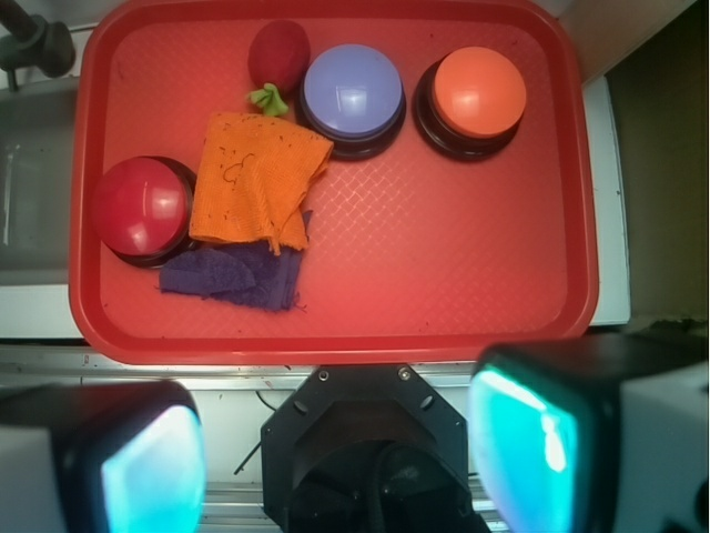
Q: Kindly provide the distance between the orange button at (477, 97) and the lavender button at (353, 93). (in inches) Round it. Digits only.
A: 3
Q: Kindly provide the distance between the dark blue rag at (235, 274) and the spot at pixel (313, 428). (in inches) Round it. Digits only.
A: 5
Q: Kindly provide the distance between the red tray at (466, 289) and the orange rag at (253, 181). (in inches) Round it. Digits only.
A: 7
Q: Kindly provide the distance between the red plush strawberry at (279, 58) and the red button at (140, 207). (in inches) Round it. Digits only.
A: 6
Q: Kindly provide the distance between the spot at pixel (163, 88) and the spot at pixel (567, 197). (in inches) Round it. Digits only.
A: 13
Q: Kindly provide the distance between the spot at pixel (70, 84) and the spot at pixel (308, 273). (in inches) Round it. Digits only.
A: 10
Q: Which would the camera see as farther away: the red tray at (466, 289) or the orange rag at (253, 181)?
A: red tray
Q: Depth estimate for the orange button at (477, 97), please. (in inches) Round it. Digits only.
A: 10
